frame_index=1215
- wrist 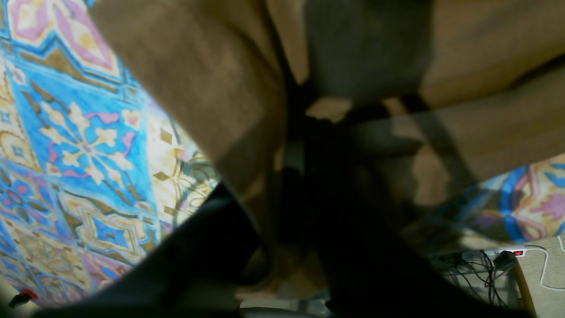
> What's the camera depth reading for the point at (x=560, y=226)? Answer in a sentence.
The image puts the point at (x=560, y=226) at a depth of 122 mm.
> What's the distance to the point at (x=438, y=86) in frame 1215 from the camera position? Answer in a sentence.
In camera coordinates, the point at (x=438, y=86) in frame 1215 has a depth of 92 mm.
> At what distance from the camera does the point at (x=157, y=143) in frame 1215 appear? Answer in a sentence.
Looking through the camera, the point at (x=157, y=143) in frame 1215 is about 156 mm away.
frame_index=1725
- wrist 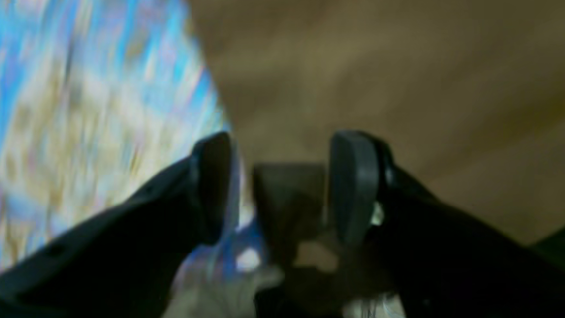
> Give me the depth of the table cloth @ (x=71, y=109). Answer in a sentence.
The distance between the lens and the table cloth @ (x=71, y=109) is 144 mm.
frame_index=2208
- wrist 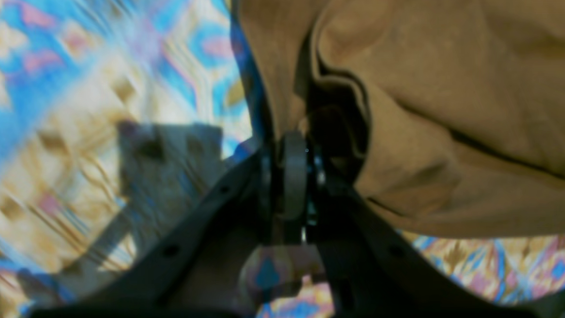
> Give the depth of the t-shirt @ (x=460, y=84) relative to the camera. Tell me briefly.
The t-shirt @ (x=460, y=84) sits 124 mm from the camera.
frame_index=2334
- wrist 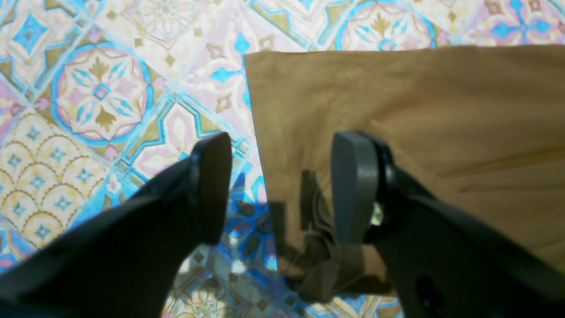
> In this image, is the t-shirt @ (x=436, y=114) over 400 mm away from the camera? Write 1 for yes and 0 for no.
0
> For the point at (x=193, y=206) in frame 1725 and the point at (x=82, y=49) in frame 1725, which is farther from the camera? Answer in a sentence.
When the point at (x=193, y=206) in frame 1725 and the point at (x=82, y=49) in frame 1725 are compared by camera distance, the farther is the point at (x=82, y=49) in frame 1725.
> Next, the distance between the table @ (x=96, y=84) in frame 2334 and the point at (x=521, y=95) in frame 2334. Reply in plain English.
Straight-line distance, the table @ (x=96, y=84) in frame 2334 to the point at (x=521, y=95) in frame 2334: 360 mm.
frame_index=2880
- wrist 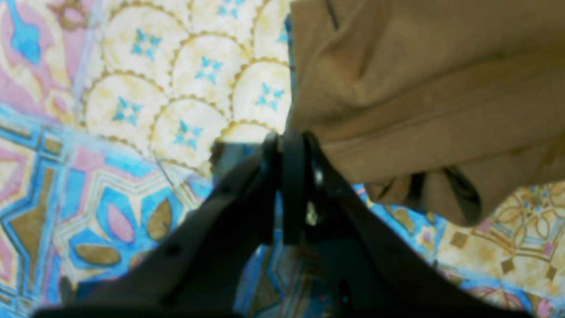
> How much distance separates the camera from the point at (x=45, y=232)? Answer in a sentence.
The distance between the lens and the point at (x=45, y=232) is 116 mm.
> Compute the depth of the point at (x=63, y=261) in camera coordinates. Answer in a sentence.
The point at (x=63, y=261) has a depth from the camera of 117 mm.
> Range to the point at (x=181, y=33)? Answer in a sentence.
The camera's distance to the point at (x=181, y=33) comes out to 113 mm.
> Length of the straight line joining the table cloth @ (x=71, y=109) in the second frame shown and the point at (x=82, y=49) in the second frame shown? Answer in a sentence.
The table cloth @ (x=71, y=109) in the second frame shown and the point at (x=82, y=49) in the second frame shown are 32 mm apart.
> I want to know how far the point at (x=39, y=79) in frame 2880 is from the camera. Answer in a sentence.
By my estimate, the point at (x=39, y=79) in frame 2880 is 110 mm from the camera.
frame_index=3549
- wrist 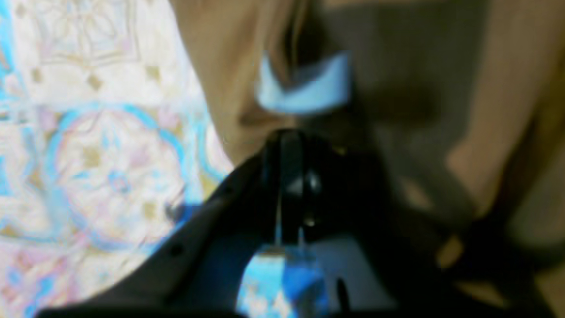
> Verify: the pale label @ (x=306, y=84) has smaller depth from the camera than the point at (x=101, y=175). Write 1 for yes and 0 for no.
1
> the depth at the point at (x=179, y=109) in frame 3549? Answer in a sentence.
The camera's distance to the point at (x=179, y=109) in frame 3549 comes out to 135 mm.
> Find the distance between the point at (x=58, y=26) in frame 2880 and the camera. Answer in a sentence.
The image puts the point at (x=58, y=26) in frame 2880 at a depth of 108 mm.
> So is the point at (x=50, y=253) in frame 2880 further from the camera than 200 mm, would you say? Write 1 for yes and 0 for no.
0
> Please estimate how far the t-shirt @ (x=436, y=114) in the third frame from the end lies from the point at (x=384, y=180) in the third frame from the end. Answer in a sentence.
The 3D distance between the t-shirt @ (x=436, y=114) in the third frame from the end and the point at (x=384, y=180) in the third frame from the end comes to 169 mm.
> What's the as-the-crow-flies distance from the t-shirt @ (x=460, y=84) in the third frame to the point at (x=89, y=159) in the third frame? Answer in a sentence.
The t-shirt @ (x=460, y=84) in the third frame and the point at (x=89, y=159) in the third frame sit about 168 mm from each other.
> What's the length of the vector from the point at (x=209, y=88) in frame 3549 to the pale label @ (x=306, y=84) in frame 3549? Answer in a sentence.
From the point at (x=209, y=88) in frame 3549 to the pale label @ (x=306, y=84) in frame 3549 it is 46 mm.
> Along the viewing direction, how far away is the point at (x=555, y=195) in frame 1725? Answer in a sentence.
The range from the camera to the point at (x=555, y=195) in frame 1725 is 134 mm.
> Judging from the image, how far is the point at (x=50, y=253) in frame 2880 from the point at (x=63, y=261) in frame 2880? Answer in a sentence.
The point at (x=63, y=261) in frame 2880 lies at a distance from the point at (x=50, y=253) in frame 2880 of about 6 mm.
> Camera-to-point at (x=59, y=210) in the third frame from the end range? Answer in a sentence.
Looking through the camera, the point at (x=59, y=210) in the third frame from the end is about 224 mm away.
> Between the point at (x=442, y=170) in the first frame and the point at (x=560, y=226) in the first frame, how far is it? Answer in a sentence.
Going straight from the point at (x=560, y=226) in the first frame to the point at (x=442, y=170) in the first frame covers 77 mm.
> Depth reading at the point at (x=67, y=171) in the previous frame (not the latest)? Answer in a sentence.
The point at (x=67, y=171) in the previous frame (not the latest) appears at a camera distance of 114 mm.
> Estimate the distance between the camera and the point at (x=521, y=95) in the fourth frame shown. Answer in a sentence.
Relative to the camera, the point at (x=521, y=95) in the fourth frame shown sits at a depth of 213 mm.
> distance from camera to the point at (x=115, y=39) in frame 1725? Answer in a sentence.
From where the picture was taken, the point at (x=115, y=39) in frame 1725 is about 138 mm away.
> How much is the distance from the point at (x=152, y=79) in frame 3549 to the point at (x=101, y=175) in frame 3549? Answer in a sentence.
Measured in 3D, the distance from the point at (x=152, y=79) in frame 3549 to the point at (x=101, y=175) in frame 3549 is 65 mm.
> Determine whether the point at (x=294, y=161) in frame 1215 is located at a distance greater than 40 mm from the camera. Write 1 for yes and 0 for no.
1
